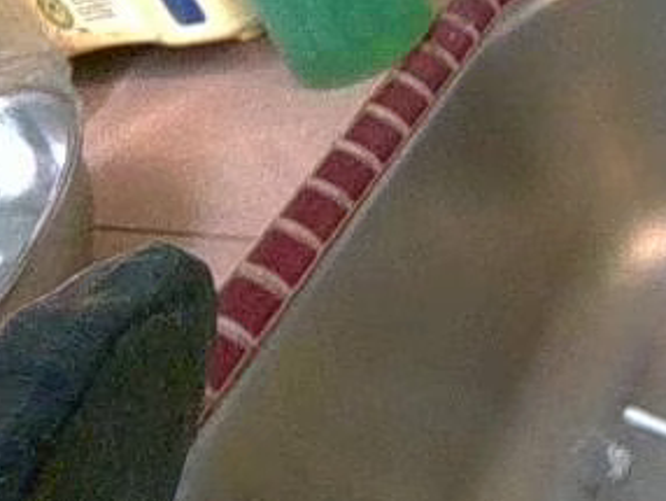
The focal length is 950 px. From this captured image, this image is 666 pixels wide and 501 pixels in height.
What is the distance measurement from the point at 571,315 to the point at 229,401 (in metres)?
0.170

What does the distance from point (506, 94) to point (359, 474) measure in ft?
0.495

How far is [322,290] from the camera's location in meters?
0.285

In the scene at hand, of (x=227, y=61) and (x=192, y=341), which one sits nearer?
(x=192, y=341)

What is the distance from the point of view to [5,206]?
35.2 cm

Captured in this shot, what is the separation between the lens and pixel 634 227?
38.1 cm

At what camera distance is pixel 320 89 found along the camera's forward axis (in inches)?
13.57

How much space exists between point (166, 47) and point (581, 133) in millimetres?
195

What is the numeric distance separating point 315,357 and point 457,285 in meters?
0.073

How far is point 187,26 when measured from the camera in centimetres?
37.0

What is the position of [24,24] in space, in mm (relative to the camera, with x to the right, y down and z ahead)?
(-130, -96, 406)

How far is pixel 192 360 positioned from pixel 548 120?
0.287m

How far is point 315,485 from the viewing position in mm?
281

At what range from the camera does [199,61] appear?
1.350ft

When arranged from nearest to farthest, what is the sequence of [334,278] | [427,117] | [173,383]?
[173,383]
[334,278]
[427,117]

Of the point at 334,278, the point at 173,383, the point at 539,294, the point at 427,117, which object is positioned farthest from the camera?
the point at 539,294

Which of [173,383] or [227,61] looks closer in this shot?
[173,383]

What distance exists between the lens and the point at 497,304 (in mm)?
350

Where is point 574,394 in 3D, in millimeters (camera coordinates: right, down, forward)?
(96, 58, 365)

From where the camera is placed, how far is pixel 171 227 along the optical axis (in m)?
0.321

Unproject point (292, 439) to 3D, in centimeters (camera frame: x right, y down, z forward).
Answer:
(-1.2, 5.5, 27.5)

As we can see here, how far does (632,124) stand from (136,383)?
0.320 metres

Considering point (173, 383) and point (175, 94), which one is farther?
point (175, 94)
